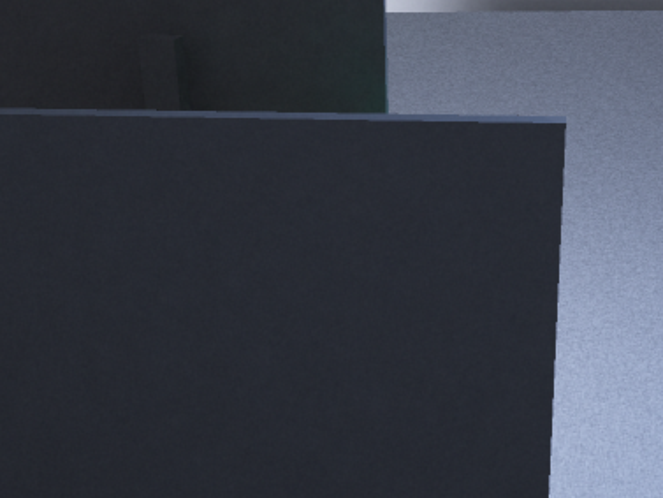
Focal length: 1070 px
1. Work out how far the surface at x=2, y=359 is from the camera's viewpoint.
Around 48.1 inches.
2. Work out how far the surface at x=417, y=233 is from the camera's viewpoint.
Around 41.5 inches.
3. Work out how far the surface at x=197, y=53 is from the camera's viewpoint.
Around 54.9 inches.
4. Work out how far the surface at x=50, y=314 is from the camera's viewpoint.
Around 46.5 inches.
5. Work out how far the surface at x=108, y=361 is from the camera's viewpoint.
Around 47.0 inches.
6. Work out how far the surface at x=319, y=64 is from the camera's viewpoint.
Around 52.5 inches.
7. If I'm looking through this camera, how far away is the surface at x=213, y=166?
Around 42.0 inches.
